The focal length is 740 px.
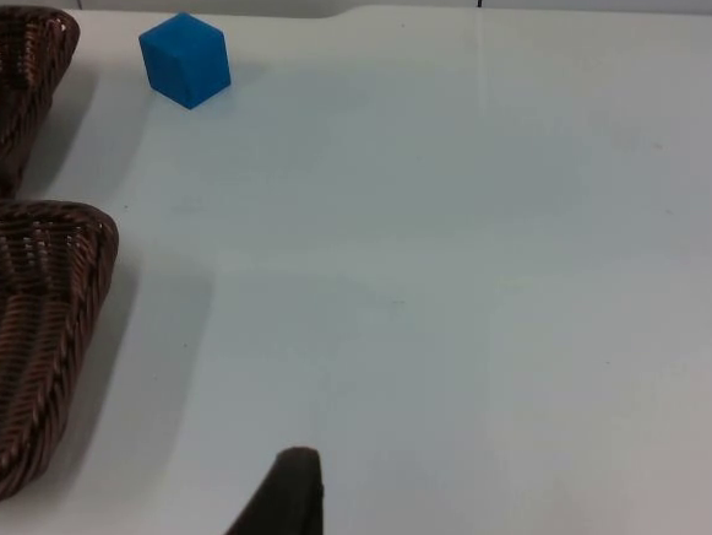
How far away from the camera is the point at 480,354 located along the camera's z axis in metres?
0.466

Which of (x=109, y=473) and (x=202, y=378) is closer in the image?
(x=109, y=473)

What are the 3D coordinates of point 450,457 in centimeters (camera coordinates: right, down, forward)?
(5.3, 10.7, 41.8)

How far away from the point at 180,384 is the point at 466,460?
175 mm

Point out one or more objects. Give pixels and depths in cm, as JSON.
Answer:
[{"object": "blue cube", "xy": [184, 59], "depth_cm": 59.8}]

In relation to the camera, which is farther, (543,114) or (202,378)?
(543,114)

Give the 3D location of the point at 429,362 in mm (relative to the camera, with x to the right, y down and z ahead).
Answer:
(46, 59, 461)

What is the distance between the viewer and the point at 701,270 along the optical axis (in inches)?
20.21

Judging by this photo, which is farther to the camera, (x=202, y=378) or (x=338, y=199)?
(x=338, y=199)

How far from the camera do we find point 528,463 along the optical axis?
1.365 feet

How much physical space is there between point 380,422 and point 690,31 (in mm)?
514

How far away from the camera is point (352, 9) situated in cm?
74.6

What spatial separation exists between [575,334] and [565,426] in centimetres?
6.9

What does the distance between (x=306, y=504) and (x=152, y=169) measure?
52.0cm

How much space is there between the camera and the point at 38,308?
1.553 ft

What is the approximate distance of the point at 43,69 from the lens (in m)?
0.552

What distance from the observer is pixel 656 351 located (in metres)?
0.468

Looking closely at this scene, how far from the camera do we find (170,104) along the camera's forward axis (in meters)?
0.635
